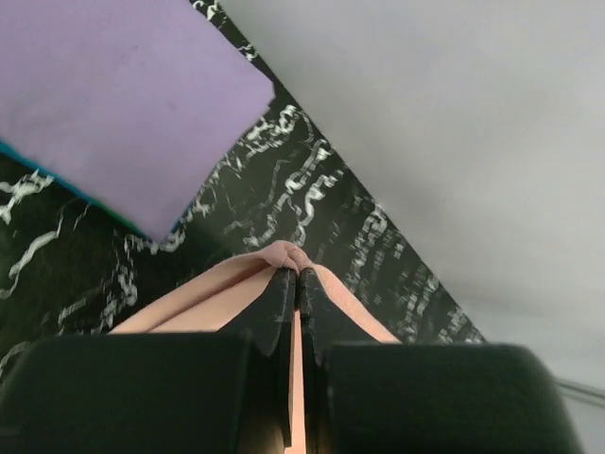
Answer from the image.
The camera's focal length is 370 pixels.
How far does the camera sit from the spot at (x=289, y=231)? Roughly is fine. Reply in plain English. The depth of the spot at (x=289, y=231) is 20 inches.
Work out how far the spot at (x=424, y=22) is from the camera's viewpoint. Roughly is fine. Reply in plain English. In camera coordinates, the spot at (x=424, y=22) has a depth of 13 inches.
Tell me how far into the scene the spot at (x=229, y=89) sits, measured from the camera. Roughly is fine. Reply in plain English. The distance from the camera to the spot at (x=229, y=89) is 16 inches.
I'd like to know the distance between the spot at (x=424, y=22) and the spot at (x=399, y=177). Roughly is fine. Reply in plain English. Going straight from the spot at (x=424, y=22) to the spot at (x=399, y=177) covers 10 inches.
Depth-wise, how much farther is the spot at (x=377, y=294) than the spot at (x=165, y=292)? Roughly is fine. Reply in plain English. The spot at (x=377, y=294) sits deeper in the scene than the spot at (x=165, y=292), by 9 inches.
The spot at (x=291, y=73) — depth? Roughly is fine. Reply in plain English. Seen from the camera, the spot at (x=291, y=73) lies at a depth of 19 inches.
